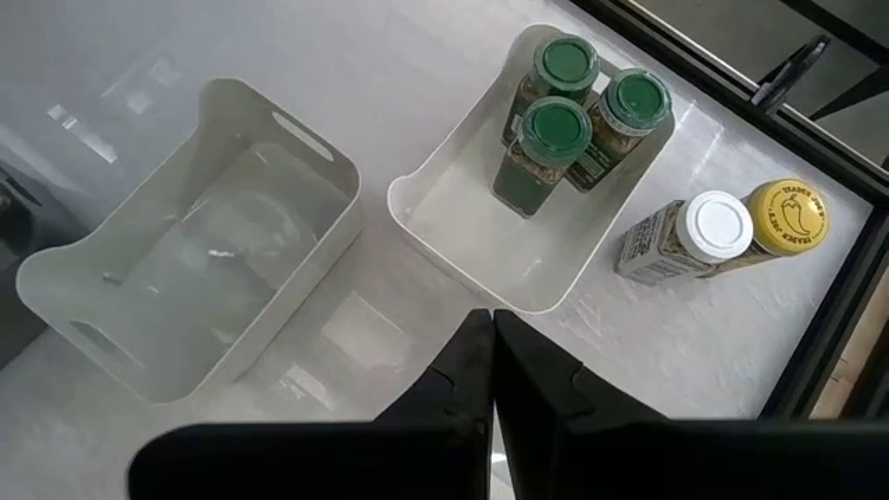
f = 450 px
How much is the distance from the yellow-lidded jar at pixel [788, 217] to the white tray at pixel [460, 229]? 0.226 meters
I'm curious how wide the white-lidded jar at pixel [691, 236] is. 0.054 meters
The white-lidded jar at pixel [691, 236] and the white tray at pixel [460, 229]: which is further from the camera? the white tray
From end to end, how long is the white-lidded jar at pixel [691, 236]? 0.100 meters
How far off is the yellow-lidded jar at pixel [788, 217] from whoever took this picture? 0.283 meters
